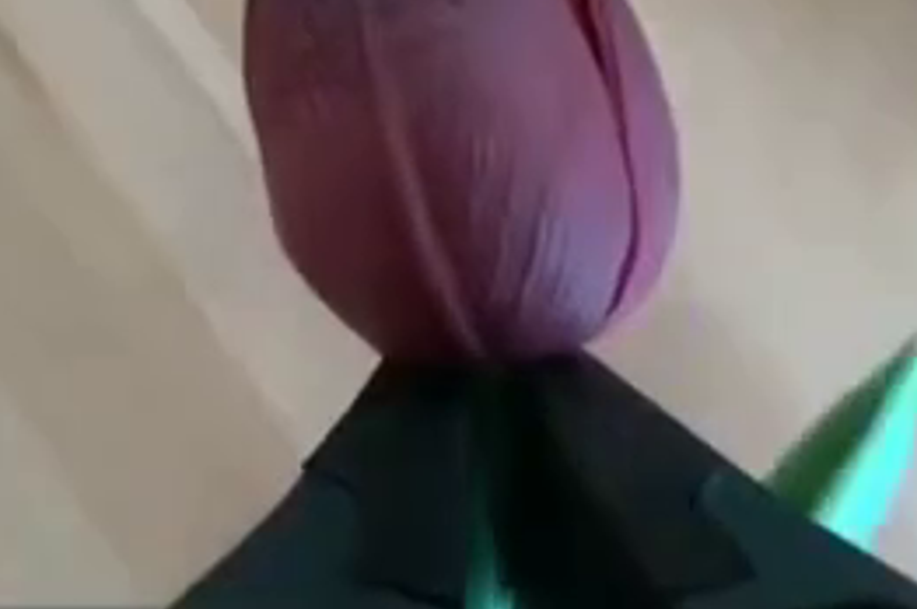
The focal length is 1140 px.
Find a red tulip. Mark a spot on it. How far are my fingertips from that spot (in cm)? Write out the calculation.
Where the fingertips would meet: at (458, 387), depth: about 10.9 cm
Red tulip: at (456, 82), depth: about 9.0 cm
Ahead = object depth - fingertip depth = 9.0 - 10.9 = -1.9 cm
Right of the fingertips: about -0.2 cm
Down from the fingertips: about -2.7 cm
Straight-line distance = sqrt(ahead^2 + right^2 + down^2) = sqrt((-1.9)^2 + (-0.2)^2 + (-2.7)^2) = 3.3 cm
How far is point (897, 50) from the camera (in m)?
0.262
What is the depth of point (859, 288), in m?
0.248
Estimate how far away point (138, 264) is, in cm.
27.8
